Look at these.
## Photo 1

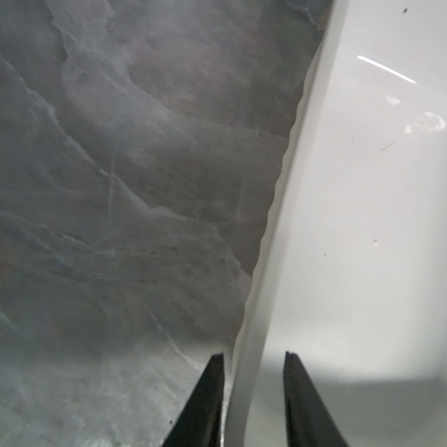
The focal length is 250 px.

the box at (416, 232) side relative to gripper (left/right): right
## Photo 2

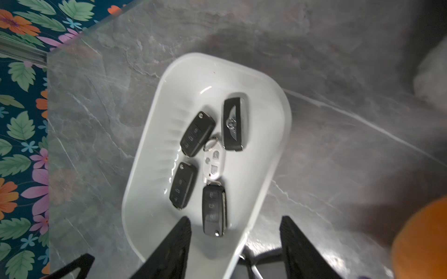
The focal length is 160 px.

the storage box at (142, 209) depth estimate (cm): 21.1
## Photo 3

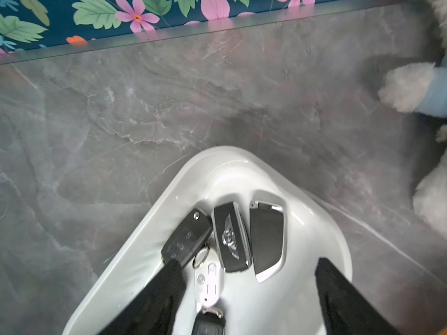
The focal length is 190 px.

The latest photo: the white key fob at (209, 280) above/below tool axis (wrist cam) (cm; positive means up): -11.0
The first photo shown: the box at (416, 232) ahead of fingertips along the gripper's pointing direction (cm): 7.8
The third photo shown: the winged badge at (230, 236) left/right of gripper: left
